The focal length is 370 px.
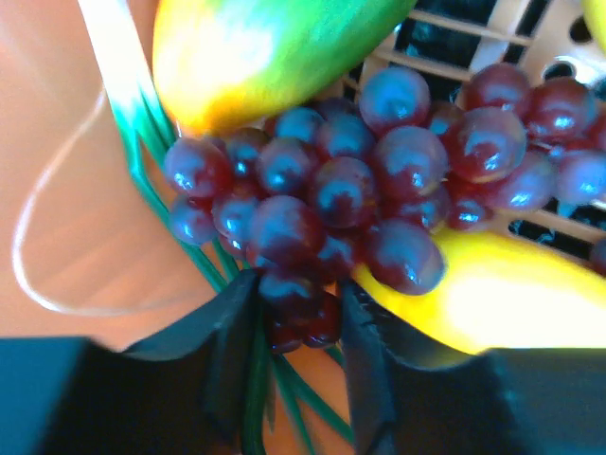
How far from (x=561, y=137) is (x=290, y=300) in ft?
0.315

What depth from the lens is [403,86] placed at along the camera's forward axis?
0.109 m

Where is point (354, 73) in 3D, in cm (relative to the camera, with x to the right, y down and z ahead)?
(2.2, -7.0, 16.3)

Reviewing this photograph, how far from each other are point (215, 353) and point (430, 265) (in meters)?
0.065

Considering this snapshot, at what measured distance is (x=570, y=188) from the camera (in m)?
0.116

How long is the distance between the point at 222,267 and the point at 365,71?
0.110m

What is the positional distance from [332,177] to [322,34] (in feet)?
0.143

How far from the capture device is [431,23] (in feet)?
0.470

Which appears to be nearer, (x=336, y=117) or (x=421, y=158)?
(x=421, y=158)

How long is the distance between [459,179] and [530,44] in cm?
6.5

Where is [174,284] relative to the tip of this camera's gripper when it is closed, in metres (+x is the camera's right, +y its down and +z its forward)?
(-0.059, 0.006, 0.024)

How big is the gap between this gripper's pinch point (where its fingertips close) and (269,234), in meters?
0.047

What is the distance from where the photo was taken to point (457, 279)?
13.3 centimetres

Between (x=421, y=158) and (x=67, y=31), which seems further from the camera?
(x=67, y=31)

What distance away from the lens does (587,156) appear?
112 mm

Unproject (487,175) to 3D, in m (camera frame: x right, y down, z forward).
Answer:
(0.053, -0.016, 0.106)

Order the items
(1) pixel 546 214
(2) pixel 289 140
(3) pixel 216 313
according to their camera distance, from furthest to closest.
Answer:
1. (1) pixel 546 214
2. (2) pixel 289 140
3. (3) pixel 216 313

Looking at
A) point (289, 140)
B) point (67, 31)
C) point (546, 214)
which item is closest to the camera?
point (289, 140)

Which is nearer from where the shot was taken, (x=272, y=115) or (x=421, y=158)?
(x=421, y=158)

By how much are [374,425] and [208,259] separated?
0.126m

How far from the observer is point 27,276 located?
14.0 cm

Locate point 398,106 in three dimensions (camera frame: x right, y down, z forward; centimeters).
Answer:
(2.8, -3.7, 10.9)

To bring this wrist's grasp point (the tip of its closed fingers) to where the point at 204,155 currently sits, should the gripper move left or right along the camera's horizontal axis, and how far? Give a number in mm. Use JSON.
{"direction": "left", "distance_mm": 30}

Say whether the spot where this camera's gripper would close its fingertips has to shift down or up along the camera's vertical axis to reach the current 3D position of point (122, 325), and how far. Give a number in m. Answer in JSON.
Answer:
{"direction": "down", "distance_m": 0.020}

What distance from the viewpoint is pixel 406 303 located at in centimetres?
13.2

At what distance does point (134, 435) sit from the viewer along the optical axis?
0.048 meters

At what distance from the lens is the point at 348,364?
0.365ft
